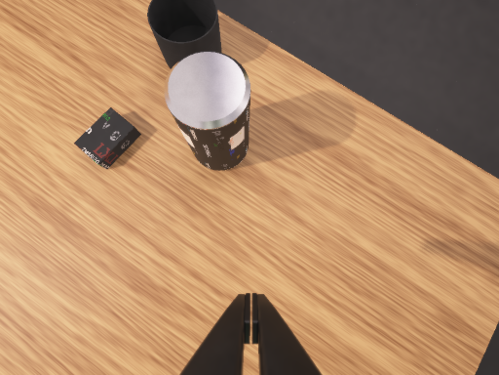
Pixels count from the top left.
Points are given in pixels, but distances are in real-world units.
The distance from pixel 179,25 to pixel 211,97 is 20.8 cm.
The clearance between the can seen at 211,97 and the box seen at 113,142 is 6.2 cm.
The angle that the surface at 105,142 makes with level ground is 0 degrees.
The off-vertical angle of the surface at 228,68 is 90 degrees.
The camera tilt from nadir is 12 degrees.
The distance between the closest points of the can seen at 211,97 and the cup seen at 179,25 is 6.0 cm.
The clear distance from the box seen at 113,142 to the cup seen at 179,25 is 8.5 cm.
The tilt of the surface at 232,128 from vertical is 0 degrees.
